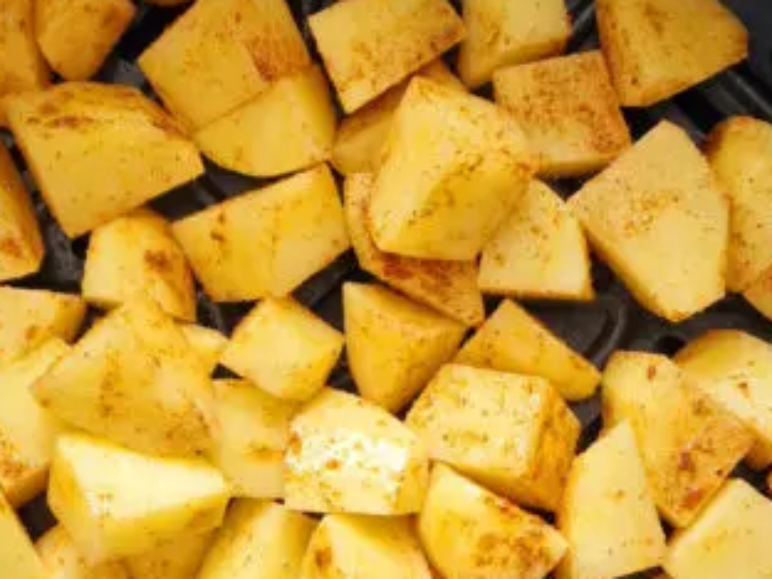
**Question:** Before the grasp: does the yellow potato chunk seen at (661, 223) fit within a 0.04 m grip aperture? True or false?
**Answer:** true

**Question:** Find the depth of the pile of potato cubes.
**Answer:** 0.459 m

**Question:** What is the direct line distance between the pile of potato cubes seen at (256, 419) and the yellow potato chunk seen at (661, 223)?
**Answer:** 0.073 m

